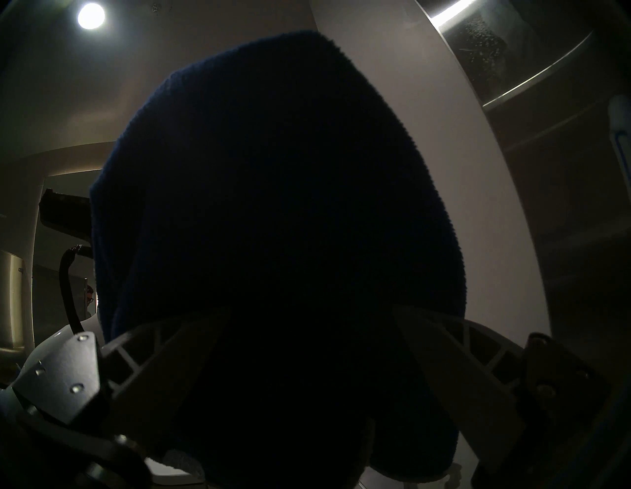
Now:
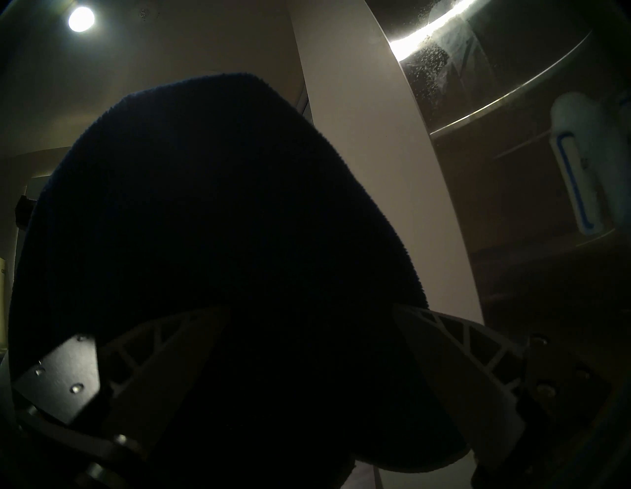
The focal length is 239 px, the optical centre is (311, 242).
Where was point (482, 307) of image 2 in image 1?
[545, 291]
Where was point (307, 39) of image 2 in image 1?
[327, 21]
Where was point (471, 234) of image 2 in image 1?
[534, 212]
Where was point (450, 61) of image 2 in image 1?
[498, 34]
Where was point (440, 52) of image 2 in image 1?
[486, 25]
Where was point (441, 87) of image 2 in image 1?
[491, 59]
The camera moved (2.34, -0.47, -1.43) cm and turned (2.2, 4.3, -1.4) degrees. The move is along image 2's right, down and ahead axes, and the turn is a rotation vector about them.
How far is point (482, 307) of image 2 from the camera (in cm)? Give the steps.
Match in image 1: (545, 291)
Lens distortion: too large to triangulate
Depth ≈ 15.6 cm
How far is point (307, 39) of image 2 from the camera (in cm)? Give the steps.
Match in image 1: (327, 21)
Lens distortion: too large to triangulate
Depth ≈ 55.4 cm
